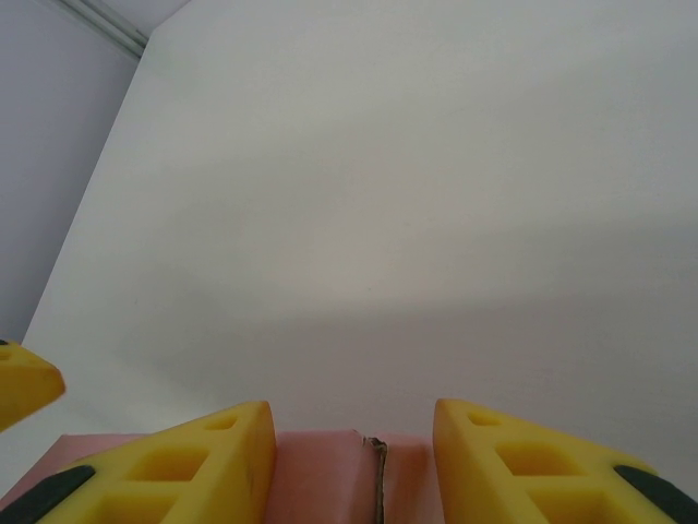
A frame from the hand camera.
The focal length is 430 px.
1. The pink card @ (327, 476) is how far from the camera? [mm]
90 millimeters.
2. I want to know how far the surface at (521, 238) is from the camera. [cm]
18.8 centimeters.
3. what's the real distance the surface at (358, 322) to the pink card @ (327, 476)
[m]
0.138 meters.
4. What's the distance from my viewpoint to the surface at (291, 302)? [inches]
10.4 inches.
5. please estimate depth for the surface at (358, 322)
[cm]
22.7 centimeters.
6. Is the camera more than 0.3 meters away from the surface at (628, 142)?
No.
